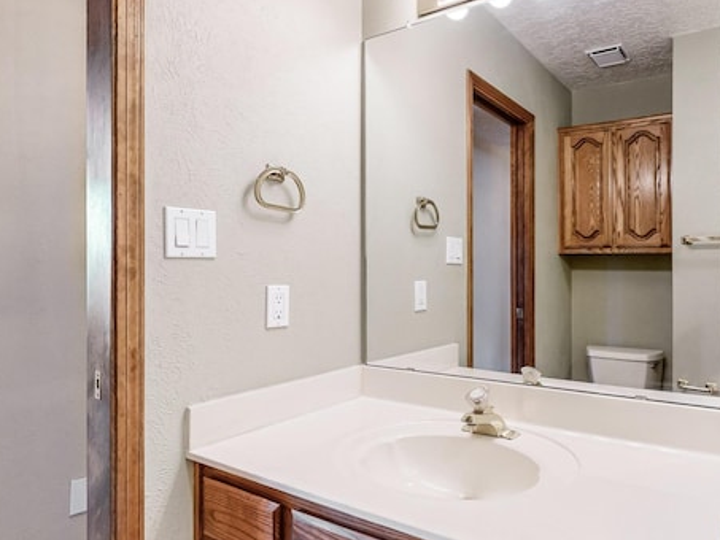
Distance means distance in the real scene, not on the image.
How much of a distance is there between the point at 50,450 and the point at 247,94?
5.05 feet

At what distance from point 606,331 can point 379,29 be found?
3.36 ft

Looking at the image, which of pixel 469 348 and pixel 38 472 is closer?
pixel 469 348

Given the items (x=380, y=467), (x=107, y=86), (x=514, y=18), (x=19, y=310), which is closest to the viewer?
(x=107, y=86)

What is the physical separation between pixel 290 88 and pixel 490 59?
0.54 metres

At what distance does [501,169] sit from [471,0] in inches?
17.2

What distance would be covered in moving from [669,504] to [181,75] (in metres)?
1.16

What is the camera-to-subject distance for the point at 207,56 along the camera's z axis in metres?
1.16

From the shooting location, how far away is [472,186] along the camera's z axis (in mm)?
1528

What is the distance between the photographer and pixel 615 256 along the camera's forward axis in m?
1.30

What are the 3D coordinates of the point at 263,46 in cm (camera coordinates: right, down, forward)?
(-23, -52, 129)

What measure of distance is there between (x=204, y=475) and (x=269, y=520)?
0.69 ft

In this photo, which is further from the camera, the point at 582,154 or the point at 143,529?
the point at 582,154

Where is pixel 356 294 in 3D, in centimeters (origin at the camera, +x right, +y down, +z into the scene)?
(-1, 7, 158)

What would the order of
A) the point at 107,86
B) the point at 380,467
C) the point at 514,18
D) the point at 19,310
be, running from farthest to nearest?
1. the point at 19,310
2. the point at 514,18
3. the point at 380,467
4. the point at 107,86

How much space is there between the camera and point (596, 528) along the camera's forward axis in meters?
0.79

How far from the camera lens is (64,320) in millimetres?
2015

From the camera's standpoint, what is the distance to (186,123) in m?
1.12

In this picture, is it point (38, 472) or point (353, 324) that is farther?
point (38, 472)

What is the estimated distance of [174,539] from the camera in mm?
1101

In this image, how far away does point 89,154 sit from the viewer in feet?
3.42

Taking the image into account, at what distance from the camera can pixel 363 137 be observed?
160cm

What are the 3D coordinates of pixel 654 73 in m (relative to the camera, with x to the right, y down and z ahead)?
(0.64, -0.43, 1.22)
